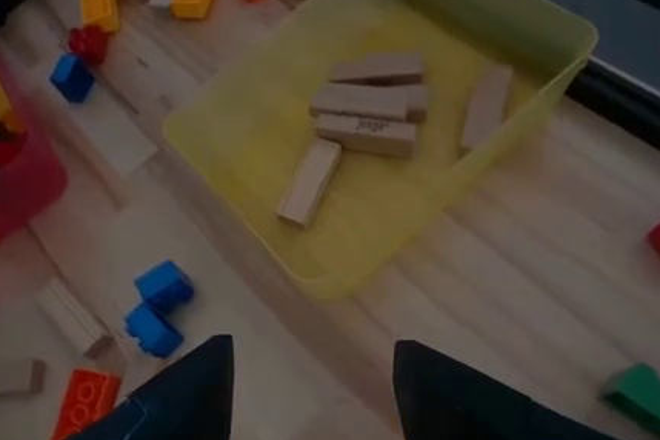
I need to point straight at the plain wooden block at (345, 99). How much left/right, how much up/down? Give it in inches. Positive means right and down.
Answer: [1.8, -1.7]
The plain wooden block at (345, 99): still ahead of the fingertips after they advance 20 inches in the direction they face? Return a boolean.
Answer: False
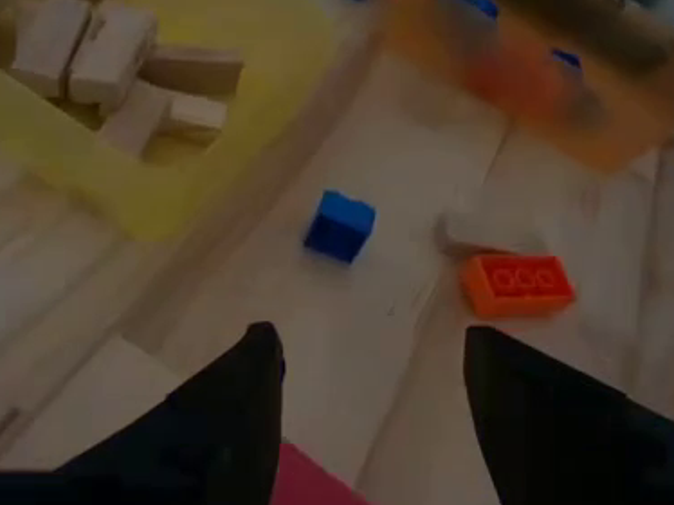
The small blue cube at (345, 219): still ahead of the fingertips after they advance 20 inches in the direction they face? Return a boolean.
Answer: False
